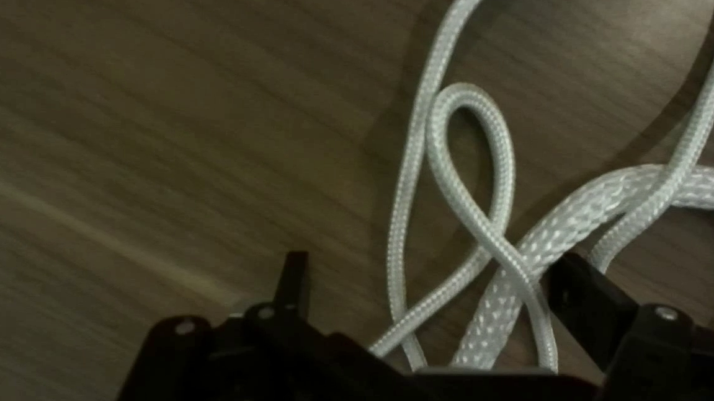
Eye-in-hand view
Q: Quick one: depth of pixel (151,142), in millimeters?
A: 148 millimeters
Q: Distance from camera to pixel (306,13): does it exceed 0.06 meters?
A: yes
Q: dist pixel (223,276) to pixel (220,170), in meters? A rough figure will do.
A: 0.04 meters
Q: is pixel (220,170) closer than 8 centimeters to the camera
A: no
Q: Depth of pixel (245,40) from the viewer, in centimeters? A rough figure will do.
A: 14 centimeters
